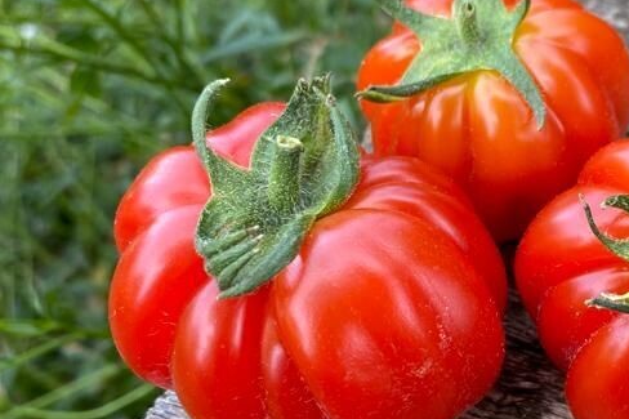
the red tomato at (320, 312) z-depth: 28.5 centimeters
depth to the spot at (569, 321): 29.9 centimeters
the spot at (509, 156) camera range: 31.4 centimeters
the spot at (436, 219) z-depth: 29.7 centimeters
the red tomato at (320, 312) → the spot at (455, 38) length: 6.5 centimeters
